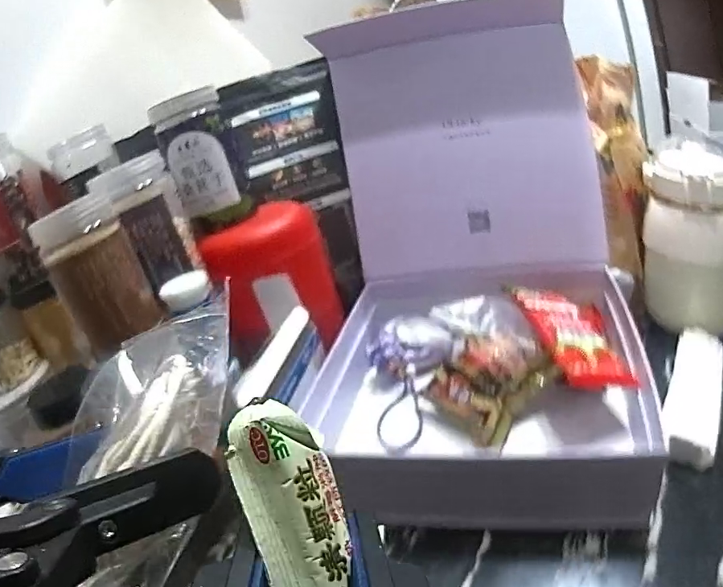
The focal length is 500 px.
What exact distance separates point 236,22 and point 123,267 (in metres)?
0.54

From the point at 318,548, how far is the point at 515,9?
16.90 inches

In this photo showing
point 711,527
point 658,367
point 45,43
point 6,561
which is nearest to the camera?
point 6,561

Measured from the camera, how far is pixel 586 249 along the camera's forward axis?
395mm

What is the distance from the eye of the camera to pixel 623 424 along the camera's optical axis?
299 millimetres

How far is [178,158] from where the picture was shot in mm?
358

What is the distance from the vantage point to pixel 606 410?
316 millimetres

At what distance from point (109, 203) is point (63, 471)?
0.635ft

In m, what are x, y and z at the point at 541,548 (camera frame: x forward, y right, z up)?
(0.236, 0.104, -0.135)

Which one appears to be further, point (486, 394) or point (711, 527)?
point (486, 394)

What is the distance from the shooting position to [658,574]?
198mm

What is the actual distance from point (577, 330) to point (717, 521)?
16.1 cm

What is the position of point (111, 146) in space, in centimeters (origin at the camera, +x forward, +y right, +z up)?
(37.9, -20.9, 13.7)

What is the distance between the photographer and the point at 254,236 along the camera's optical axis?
36.6 centimetres

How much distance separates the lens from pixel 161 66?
20.14 inches

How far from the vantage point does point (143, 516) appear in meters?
0.10

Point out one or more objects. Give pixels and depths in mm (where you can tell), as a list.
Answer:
- lilac drawstring pouch (419,344): 397 mm
- pale green printed sachet (299,541): 86 mm
- open lilac gift box (497,453)

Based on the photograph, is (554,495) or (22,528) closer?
(22,528)
